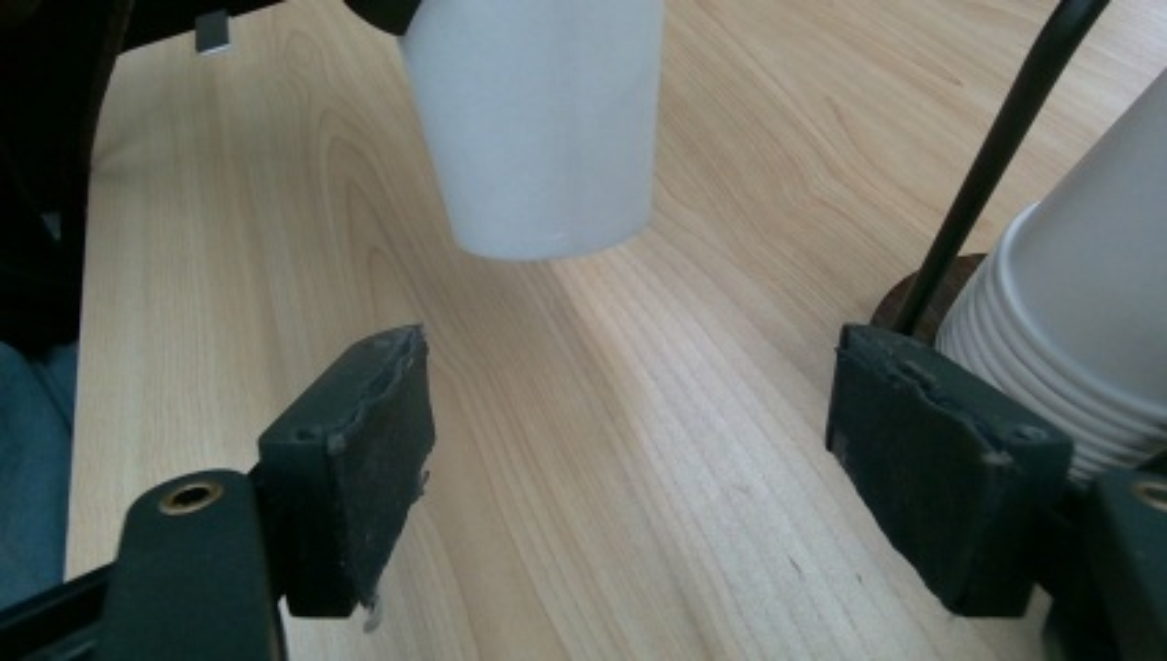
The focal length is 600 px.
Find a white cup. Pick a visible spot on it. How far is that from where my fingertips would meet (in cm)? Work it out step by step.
Where the fingertips would meet: pixel (629, 365), depth ≈ 11.2 cm
White cup: pixel (532, 70), depth ≈ 12.3 cm
Forward = object depth − fingertip depth = 12.3 − 11.2 = 1.1 cm
Right of the fingertips ≈ -1.9 cm
Down from the fingertips ≈ -6.0 cm
Distance = √(forward² + right² + down²) = √(1.1² + (-1.9)² + (-6.0)²) = 6.4 cm
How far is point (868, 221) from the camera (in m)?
0.242
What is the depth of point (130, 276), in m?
0.268
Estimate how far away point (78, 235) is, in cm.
31.6
